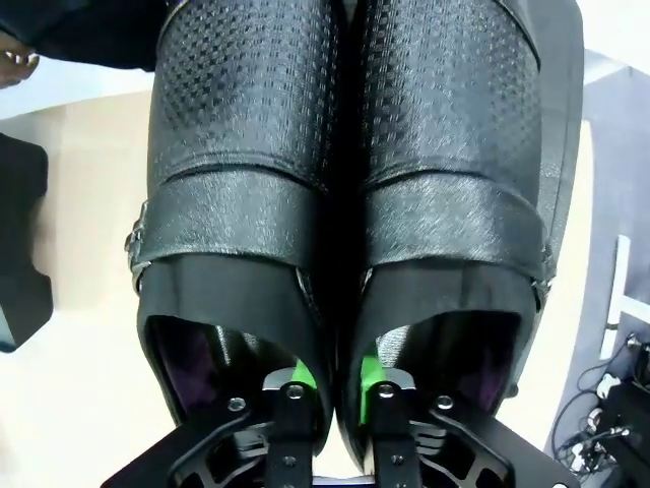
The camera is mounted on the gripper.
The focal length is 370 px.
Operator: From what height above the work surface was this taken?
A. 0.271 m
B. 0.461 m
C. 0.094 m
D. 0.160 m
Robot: A.
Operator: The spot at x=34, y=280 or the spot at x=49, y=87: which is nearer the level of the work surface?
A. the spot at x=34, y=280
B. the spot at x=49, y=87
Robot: B.
